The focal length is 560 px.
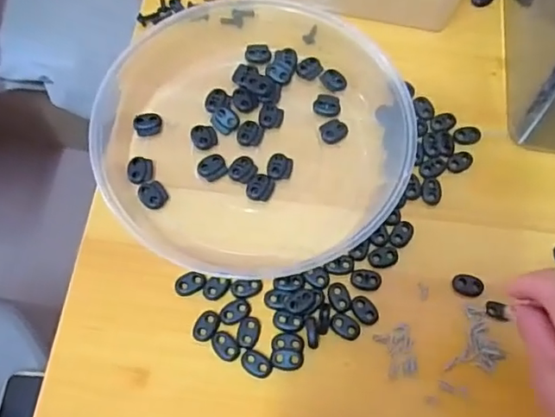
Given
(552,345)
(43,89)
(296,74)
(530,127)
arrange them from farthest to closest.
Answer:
(43,89), (296,74), (530,127), (552,345)

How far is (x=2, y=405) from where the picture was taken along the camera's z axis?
1.812 ft

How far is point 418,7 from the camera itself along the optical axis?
0.512 m

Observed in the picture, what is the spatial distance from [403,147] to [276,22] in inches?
6.71

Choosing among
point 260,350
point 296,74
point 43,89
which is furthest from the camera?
point 43,89

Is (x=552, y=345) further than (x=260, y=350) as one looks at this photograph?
No

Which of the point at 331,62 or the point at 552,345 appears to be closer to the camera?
the point at 552,345

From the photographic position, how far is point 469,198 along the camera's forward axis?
429mm

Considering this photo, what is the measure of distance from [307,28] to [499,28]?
17.0cm

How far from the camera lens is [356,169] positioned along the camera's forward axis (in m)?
0.441

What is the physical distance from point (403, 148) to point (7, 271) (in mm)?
861

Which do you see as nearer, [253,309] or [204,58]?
[253,309]

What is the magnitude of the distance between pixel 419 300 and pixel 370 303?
37 mm

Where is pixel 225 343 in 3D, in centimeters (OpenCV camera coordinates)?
(-3.5, 9.2, 38.2)

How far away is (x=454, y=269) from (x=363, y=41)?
0.617ft

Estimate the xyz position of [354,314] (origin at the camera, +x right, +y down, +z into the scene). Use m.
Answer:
(0.054, 0.075, 0.390)

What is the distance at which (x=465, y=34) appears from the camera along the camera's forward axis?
49.8 cm

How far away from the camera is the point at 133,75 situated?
0.468 metres

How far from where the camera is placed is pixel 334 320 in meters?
0.387

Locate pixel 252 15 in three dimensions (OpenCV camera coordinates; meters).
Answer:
(-0.021, -0.168, 0.500)

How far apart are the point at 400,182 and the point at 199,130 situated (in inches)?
6.38

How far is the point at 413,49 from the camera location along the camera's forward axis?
494 mm

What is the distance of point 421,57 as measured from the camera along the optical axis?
489 mm
